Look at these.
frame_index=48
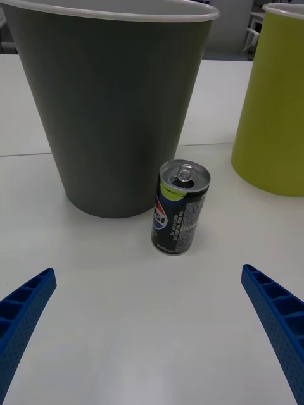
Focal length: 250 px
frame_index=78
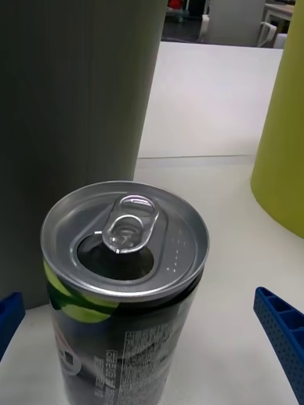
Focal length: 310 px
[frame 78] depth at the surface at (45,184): 5.2 in.
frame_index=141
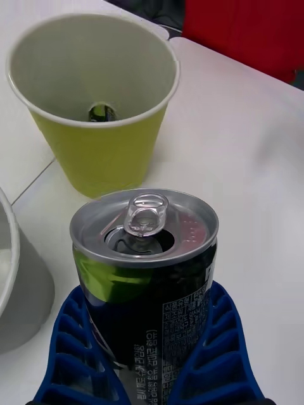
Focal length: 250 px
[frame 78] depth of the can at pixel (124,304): 3.2 in.
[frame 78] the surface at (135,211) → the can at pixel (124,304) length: 1.3 in.
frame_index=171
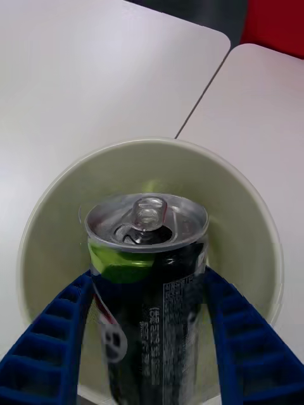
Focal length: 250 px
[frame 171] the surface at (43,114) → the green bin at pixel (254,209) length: 19.2 in.
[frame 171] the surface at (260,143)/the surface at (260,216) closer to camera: The surface at (260,216).
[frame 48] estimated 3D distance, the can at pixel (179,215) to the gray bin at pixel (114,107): 4.7 in.
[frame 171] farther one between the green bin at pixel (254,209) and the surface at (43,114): The surface at (43,114).
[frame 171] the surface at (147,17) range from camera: 22.6 in.
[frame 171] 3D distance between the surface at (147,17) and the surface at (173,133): 12.6 in.
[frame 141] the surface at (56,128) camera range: 10.5 in.
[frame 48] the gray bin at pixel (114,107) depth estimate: 8.7 in.
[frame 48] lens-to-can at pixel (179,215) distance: 10.0 in.
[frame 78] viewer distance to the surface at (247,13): 93.5 in.
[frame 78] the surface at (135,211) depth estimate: 4.1 in.
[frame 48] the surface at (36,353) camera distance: 8.6 in.
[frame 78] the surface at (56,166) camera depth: 5.1 in.
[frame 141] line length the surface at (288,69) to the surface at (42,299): 30.9 in.
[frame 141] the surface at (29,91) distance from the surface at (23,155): 8.0 in.
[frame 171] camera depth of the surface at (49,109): 20.6 in.
